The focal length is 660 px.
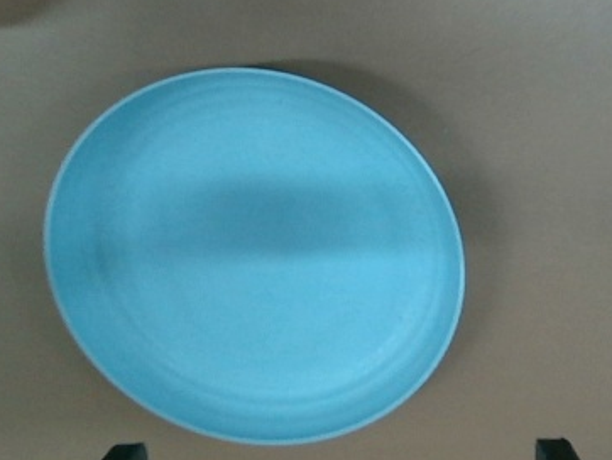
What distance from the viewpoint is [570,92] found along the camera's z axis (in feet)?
0.923

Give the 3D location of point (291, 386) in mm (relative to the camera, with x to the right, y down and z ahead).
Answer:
(-7, 85, 360)

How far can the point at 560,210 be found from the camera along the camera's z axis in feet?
0.998

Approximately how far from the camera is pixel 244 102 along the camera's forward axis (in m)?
0.306

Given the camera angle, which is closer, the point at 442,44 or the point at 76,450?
the point at 442,44

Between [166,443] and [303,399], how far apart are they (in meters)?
0.094

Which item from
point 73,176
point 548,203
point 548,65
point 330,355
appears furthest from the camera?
point 330,355

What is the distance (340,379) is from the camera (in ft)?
1.162

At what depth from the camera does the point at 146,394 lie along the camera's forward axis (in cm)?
36.1

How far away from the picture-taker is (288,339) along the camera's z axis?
354 millimetres

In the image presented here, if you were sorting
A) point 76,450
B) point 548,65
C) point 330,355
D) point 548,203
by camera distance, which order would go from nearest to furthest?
point 548,65 < point 548,203 < point 330,355 < point 76,450

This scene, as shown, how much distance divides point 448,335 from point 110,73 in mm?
202

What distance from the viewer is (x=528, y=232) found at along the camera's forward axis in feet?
1.023

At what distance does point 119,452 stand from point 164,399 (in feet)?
0.728

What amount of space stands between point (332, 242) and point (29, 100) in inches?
6.24

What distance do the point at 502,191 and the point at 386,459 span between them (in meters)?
0.176

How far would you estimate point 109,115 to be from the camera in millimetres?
308

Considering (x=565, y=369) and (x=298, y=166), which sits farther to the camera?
(x=565, y=369)

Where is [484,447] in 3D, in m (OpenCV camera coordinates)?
(0.102, 0.124, 0.368)

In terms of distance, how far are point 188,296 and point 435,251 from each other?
131 millimetres

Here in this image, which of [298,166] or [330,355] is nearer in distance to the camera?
[298,166]

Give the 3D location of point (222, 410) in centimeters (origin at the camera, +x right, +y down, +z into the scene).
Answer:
(-4.4, 9.8, 36.6)

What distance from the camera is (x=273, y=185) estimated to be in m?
0.322
